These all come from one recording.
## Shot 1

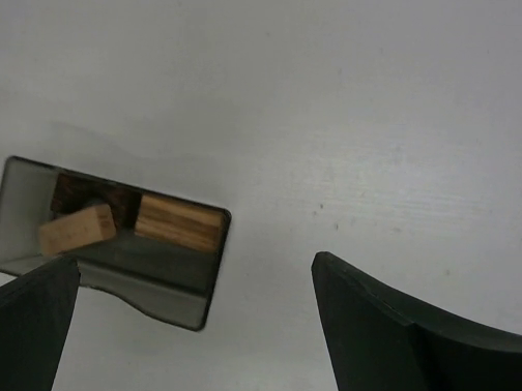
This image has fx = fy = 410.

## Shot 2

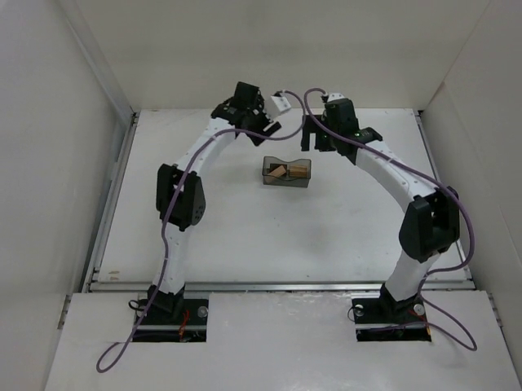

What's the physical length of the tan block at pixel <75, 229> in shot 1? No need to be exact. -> 6 centimeters
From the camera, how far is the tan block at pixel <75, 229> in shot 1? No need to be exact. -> 30 centimeters
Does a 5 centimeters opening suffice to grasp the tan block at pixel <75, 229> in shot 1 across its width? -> yep
